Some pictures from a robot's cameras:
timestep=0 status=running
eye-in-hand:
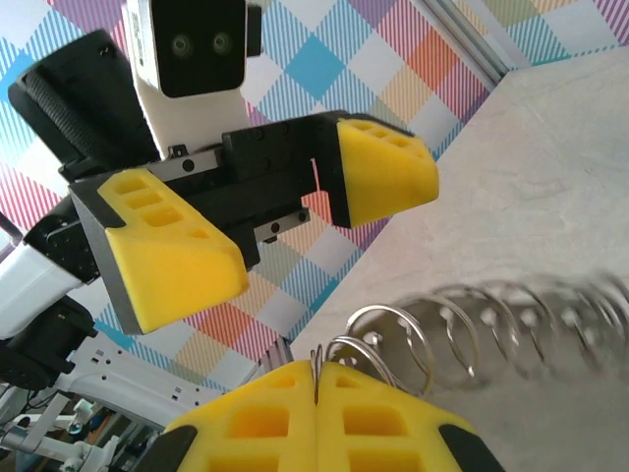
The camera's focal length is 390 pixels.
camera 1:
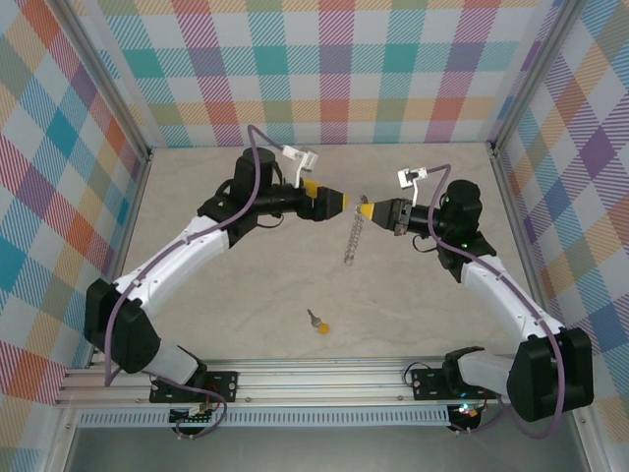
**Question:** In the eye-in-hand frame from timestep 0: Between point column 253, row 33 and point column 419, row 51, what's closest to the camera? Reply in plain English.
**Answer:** Between point column 253, row 33 and point column 419, row 51, the one that comes first in depth is point column 253, row 33.

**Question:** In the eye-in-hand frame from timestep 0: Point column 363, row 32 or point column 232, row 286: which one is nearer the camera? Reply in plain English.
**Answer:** Looking at point column 363, row 32 and point column 232, row 286, the camera sits closer to point column 232, row 286.

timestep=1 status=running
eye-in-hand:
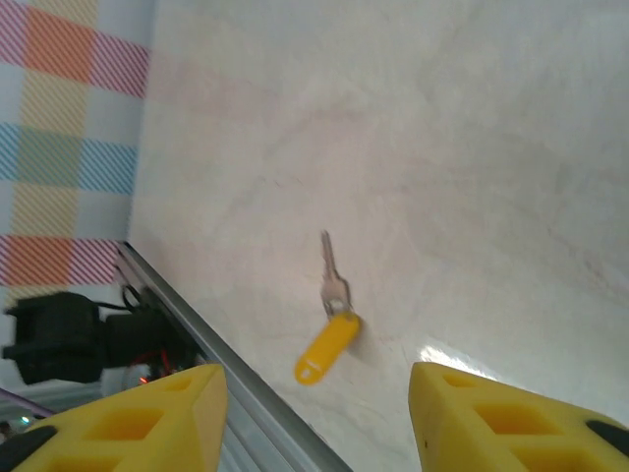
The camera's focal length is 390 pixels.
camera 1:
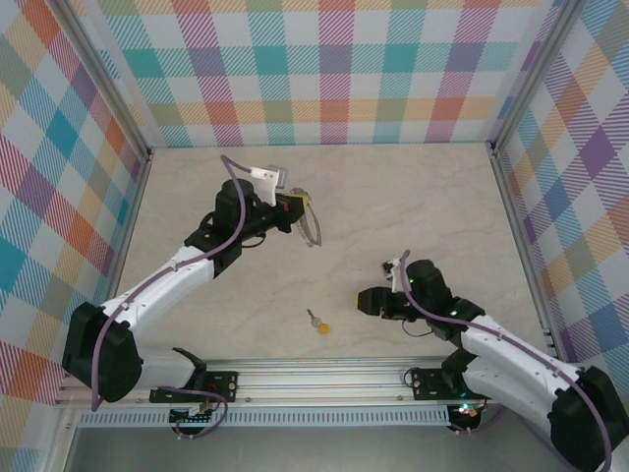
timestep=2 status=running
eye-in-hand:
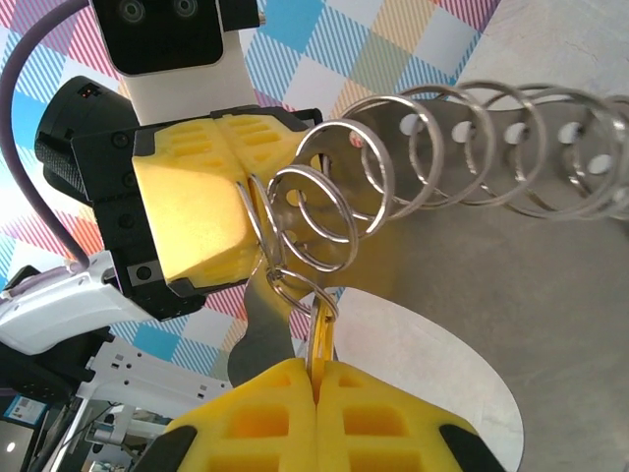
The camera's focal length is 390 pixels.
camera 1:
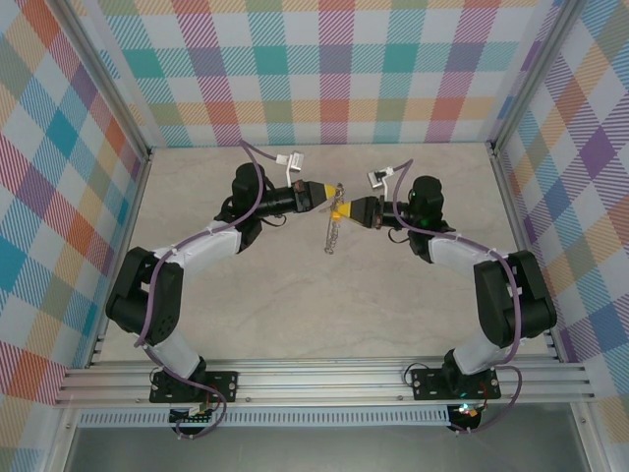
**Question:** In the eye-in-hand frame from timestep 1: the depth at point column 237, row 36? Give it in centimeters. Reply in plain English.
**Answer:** Along the camera's viewing axis, point column 237, row 36 is 37.0cm out.

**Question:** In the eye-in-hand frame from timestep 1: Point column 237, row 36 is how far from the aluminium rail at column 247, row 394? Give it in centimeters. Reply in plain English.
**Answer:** The aluminium rail at column 247, row 394 and point column 237, row 36 are 32.6cm apart.

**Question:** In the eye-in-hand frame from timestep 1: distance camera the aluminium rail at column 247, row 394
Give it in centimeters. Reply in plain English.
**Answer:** The camera is separated from the aluminium rail at column 247, row 394 by 30.3cm.

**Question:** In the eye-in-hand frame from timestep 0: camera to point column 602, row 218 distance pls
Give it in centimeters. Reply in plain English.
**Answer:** The camera is separated from point column 602, row 218 by 40.7cm.

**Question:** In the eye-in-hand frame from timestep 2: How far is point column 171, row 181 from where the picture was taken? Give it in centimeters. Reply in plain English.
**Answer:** The scene depth at point column 171, row 181 is 9.1cm.

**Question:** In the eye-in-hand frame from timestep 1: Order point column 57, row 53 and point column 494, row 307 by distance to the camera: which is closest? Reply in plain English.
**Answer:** Between point column 57, row 53 and point column 494, row 307, the one closer to the camera is point column 494, row 307.

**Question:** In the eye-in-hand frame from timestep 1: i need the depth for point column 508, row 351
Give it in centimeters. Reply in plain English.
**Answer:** Point column 508, row 351 lies at roughly 15.3cm from the camera.

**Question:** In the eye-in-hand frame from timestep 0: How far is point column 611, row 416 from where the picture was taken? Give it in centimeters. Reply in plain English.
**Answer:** The depth of point column 611, row 416 is 29.1cm.

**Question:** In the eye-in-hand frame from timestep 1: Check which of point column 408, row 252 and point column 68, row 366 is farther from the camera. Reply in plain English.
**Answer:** Between point column 408, row 252 and point column 68, row 366, the one lying at greater depth is point column 68, row 366.

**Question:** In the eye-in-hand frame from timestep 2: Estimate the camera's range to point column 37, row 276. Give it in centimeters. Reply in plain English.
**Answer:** Along the camera's viewing axis, point column 37, row 276 is 35.0cm out.

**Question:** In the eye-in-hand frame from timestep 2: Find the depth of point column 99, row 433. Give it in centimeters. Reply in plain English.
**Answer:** Point column 99, row 433 has a depth from the camera of 87.9cm.

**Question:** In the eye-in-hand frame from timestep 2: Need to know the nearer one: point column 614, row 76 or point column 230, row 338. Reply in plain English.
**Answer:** From the camera's viewpoint, the closer of point column 614, row 76 and point column 230, row 338 is point column 614, row 76.

